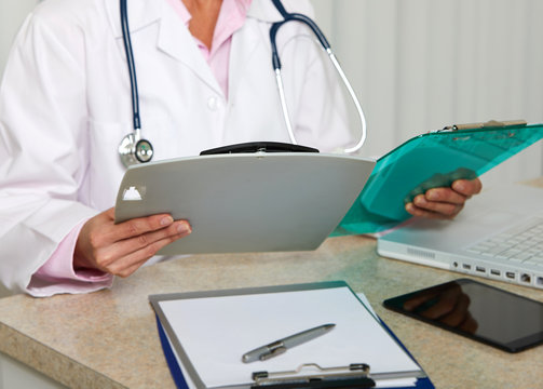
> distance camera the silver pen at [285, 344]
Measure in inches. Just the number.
34.9
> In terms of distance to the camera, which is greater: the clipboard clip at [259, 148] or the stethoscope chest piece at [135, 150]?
stethoscope chest piece
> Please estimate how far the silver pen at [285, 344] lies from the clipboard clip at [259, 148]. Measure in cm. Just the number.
19.2
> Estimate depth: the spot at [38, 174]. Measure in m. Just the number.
1.181
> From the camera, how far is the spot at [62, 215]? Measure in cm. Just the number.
112.5
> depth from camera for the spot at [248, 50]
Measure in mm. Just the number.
1377
